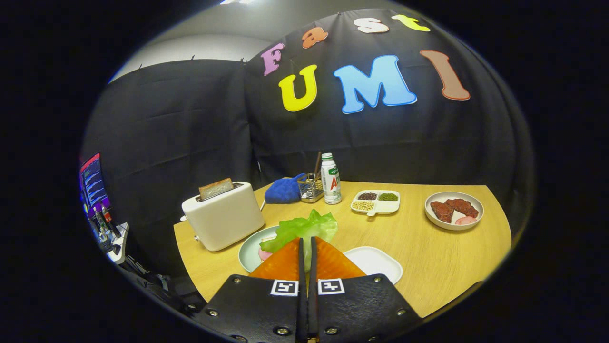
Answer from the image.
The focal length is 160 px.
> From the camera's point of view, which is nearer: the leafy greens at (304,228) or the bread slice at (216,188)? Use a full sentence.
Weighing the leafy greens at (304,228) against the bread slice at (216,188) for camera distance, the nearer is the leafy greens.
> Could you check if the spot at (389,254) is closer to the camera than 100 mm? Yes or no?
no
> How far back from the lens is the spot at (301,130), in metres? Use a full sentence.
In camera coordinates, the spot at (301,130) has a depth of 0.871 m.
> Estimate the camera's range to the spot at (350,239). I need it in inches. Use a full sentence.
Measured from the camera, the spot at (350,239) is 13.6 in away.
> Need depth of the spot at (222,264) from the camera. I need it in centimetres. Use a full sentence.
The z-distance from the camera to the spot at (222,264) is 27.9 cm.
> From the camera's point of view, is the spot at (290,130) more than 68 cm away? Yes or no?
yes
